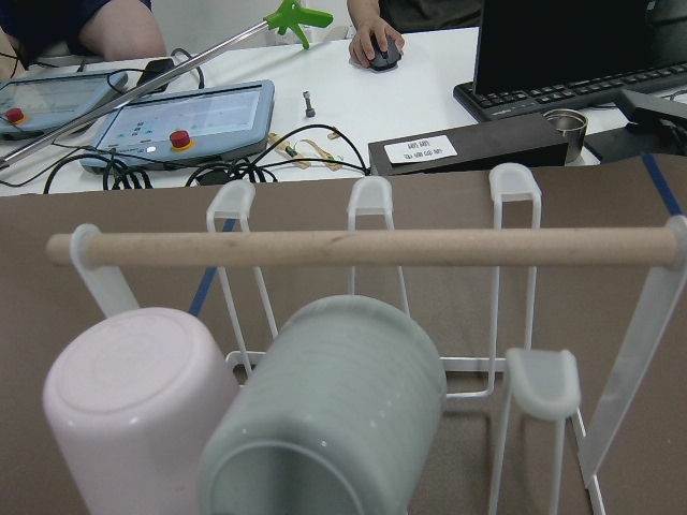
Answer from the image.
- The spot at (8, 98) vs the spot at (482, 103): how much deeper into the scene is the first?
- around 9.4 in
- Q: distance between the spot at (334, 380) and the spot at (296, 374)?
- around 0.5 in
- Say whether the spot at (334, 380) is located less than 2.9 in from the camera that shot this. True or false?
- false
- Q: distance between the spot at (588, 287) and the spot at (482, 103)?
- around 18.9 in
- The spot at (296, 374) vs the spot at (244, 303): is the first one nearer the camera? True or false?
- true
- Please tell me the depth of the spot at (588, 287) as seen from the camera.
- around 14.8 in
